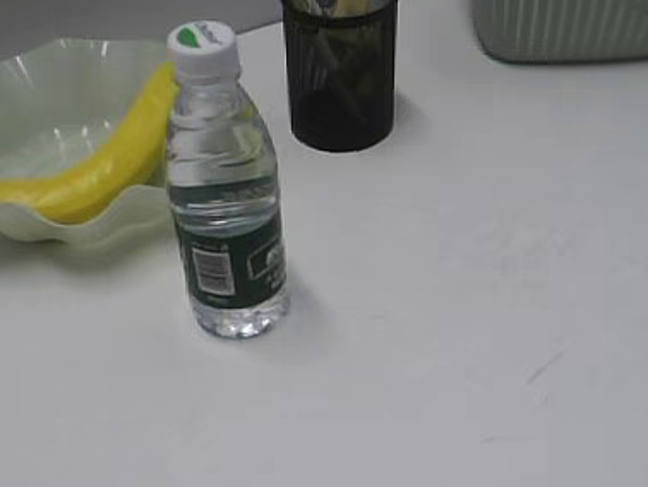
How much does the bottle measure along its longest side? 171 millimetres.
How wide does the bottle measure? 55 millimetres.
Estimate depth: the bottle. 407 millimetres.
